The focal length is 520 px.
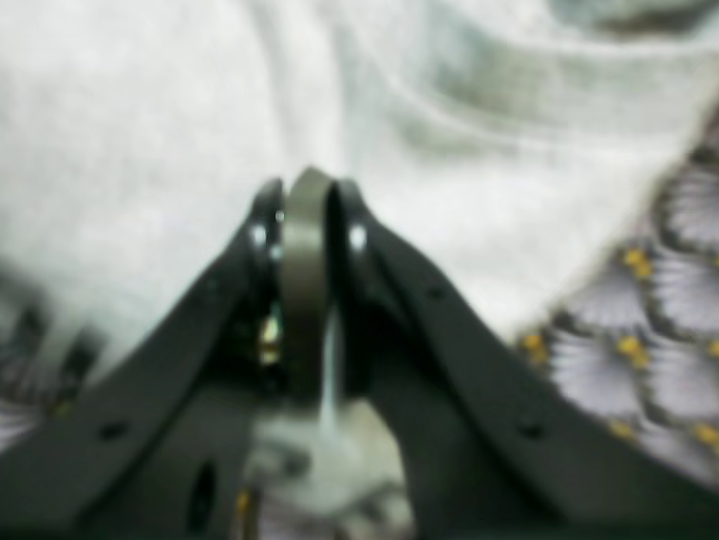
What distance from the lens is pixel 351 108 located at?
0.147 m

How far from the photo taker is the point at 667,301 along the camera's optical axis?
0.155 meters

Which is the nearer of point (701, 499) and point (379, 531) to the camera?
point (701, 499)

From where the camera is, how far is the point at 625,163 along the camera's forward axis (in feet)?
0.494

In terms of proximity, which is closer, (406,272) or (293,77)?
(406,272)

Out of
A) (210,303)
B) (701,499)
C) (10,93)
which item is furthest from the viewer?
(10,93)

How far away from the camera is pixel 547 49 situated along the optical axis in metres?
0.146

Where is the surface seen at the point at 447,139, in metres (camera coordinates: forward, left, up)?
(0.148, -0.025, 0.037)

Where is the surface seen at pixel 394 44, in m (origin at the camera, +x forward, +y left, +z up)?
(0.145, -0.010, 0.064)

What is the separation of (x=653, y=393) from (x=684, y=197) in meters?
0.057

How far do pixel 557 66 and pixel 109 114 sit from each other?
126 mm

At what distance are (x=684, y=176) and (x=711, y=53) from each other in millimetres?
35

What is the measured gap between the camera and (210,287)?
0.084m

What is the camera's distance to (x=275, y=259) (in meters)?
0.094

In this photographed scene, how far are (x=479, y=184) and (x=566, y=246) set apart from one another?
3.0 centimetres

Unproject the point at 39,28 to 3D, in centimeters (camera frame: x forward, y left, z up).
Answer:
(13.7, 8.9, 6.8)

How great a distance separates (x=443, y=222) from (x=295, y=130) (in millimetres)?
49

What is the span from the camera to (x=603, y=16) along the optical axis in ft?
0.487

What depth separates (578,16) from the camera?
148 millimetres

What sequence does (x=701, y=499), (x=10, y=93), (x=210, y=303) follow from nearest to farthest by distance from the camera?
(x=701, y=499) → (x=210, y=303) → (x=10, y=93)

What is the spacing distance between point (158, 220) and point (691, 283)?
0.153 m

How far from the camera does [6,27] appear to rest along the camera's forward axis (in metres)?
0.134
